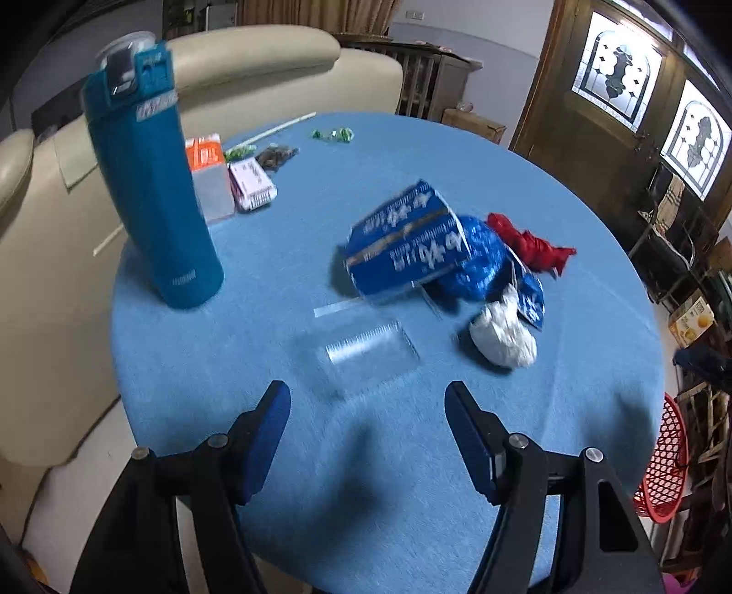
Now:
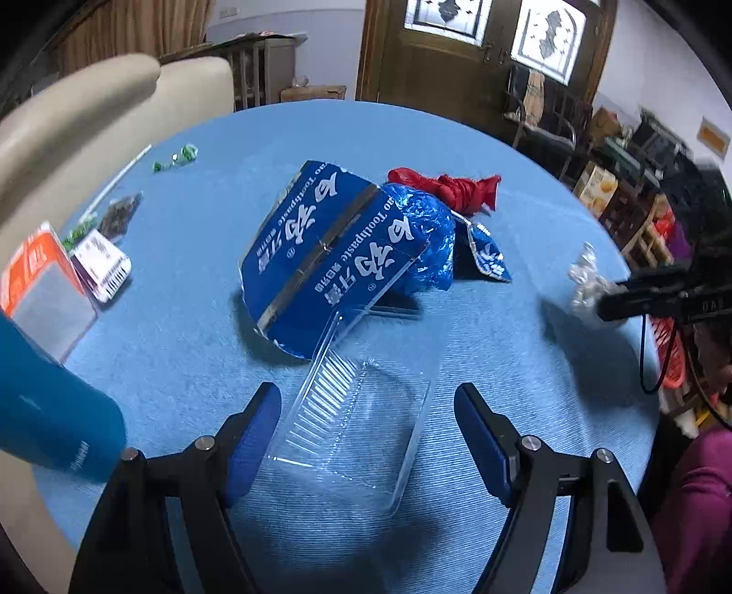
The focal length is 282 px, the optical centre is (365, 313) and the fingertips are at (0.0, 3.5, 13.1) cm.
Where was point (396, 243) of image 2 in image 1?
[449, 249]
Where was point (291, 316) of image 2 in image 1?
[369, 266]
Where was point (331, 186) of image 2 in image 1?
[425, 201]
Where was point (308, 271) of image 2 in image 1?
[389, 242]
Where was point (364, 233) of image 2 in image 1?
[431, 233]
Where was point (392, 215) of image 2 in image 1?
[451, 229]
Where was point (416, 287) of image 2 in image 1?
[457, 290]
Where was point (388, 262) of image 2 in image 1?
[440, 259]
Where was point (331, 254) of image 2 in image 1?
[407, 237]
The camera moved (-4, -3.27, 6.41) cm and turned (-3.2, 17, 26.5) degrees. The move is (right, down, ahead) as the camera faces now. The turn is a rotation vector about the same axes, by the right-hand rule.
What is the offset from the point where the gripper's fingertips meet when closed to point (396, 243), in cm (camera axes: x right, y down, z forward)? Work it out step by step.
Match in image 1: (449, 249)
Lens distortion: small
Without the rotation = (449, 249) rotated by (3.2, -17, -26.5) degrees = (326, 223)
Disparity in x = 326 - 396 = -70 px
Pixels from centre = 326 - 365 = -39 px
Depth = (focal length * move right - pixels from centre * move ahead) / disparity = (282 * (-4) - (-39) * 6.41) / (-70) = (-1128 - (-249.99)) / (-70) = -878.01 / (-70) = 12.5 cm
Right of the camera = (x - centre x) * depth / focal length = (396 - 365) * 12.5 / 282 = 1.4 cm
Down from the camera = (y - centre y) * depth / focal length = (243 - 313) * 12.5 / 282 = -3.1 cm
Offset = (right, down, depth) - fingertips = (1.4, -3.1, 12.5) - (0.0, 3.5, 13.1) = (1.4, -6.6, -0.6) cm
Between the fingers? no
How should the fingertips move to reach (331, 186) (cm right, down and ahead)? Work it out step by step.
Match in image 1: (425, 201)
Lens distortion: small
Without the rotation = (425, 201) rotated by (3.2, -17, -26.5) degrees = (282, 185)
Disparity in x = 282 - 331 = -49 px
Pixels from centre = 282 - 365 = -83 px
Depth = (focal length * move right - pixels from centre * move ahead) / disparity = (282 * (-4) - (-83) * 6.41) / (-49) = (-1128 - (-532.03)) / (-49) = -595.97 / (-49) = 12.2 cm
Right of the camera: about -1.6 cm
Down from the camera: about -6.0 cm
Offset = (right, down, depth) - fingertips = (-1.6, -6.0, 12.2) - (0.0, 3.5, 13.1) = (-1.6, -9.5, -0.9) cm
Between the fingers? no
